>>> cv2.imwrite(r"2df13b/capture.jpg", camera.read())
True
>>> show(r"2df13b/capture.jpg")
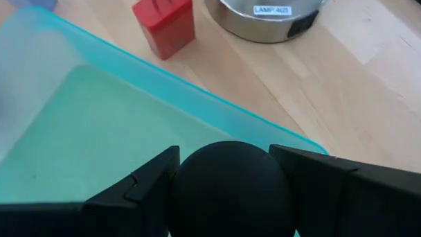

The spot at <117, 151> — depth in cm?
20.6cm

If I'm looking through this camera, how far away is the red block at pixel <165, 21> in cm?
18.3cm

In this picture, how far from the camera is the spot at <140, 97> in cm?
22.0cm

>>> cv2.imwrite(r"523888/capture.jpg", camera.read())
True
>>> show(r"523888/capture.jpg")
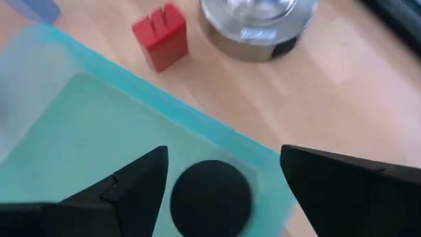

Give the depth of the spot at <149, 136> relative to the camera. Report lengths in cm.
23.4cm

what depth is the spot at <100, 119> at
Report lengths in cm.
23.7cm

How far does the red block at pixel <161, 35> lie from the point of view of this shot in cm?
20.3cm

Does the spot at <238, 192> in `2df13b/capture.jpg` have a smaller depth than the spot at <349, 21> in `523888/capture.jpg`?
yes

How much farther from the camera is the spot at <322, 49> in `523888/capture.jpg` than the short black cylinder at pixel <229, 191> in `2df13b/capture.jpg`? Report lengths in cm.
18.8cm

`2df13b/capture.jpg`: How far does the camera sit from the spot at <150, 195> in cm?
6.6cm

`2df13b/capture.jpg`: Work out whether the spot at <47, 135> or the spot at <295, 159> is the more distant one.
the spot at <47, 135>

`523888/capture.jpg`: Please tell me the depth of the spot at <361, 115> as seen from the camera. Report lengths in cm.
24.9cm

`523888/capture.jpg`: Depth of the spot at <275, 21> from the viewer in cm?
23.0cm

